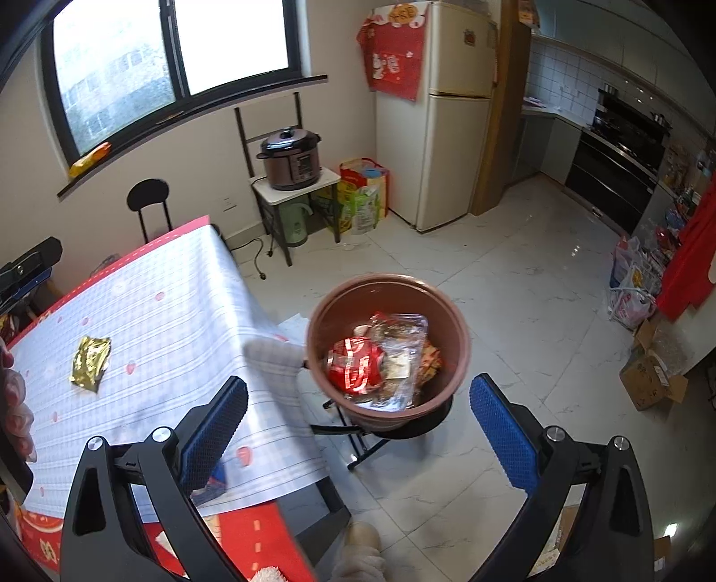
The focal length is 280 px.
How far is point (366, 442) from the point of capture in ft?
2.976

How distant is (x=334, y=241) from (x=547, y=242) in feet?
5.009

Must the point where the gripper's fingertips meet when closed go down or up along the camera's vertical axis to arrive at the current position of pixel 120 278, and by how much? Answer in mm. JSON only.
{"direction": "up", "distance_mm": 85}

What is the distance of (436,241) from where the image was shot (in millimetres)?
1611

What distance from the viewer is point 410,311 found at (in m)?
0.517

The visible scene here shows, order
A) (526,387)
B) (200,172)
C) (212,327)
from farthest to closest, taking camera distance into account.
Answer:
(200,172), (526,387), (212,327)

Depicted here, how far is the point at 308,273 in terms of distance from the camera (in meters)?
1.473

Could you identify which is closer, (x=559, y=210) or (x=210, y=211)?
(x=210, y=211)

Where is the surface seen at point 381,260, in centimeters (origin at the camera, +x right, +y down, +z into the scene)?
(14.1, -20.5, 151.9)

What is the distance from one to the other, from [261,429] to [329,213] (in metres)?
1.448

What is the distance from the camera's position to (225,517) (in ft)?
0.744

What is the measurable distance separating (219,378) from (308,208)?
1.321 meters

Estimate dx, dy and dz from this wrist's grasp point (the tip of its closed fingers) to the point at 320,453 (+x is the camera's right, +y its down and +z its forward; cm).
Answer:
(-5.1, 17.5, 20.2)

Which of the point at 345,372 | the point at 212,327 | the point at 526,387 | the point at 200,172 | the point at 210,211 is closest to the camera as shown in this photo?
the point at 212,327

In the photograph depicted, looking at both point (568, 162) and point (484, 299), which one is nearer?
point (484, 299)

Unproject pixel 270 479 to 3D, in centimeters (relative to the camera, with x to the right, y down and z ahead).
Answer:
(-9.5, 20.0, 24.5)

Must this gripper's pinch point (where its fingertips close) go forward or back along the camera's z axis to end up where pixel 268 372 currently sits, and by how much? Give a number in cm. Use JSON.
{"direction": "forward", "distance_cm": 23.6}

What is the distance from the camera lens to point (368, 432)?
580mm

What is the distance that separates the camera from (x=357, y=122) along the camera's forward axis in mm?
1508

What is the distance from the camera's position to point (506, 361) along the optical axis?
43.72 inches

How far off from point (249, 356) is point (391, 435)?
0.401 metres

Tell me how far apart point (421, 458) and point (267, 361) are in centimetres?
80.9

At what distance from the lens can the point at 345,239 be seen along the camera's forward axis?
1642 millimetres

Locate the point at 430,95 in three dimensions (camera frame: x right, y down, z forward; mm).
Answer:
(345, -940, 992)

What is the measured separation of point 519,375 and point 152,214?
200.0cm

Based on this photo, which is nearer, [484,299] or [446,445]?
[446,445]

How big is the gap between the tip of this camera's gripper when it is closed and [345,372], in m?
0.312
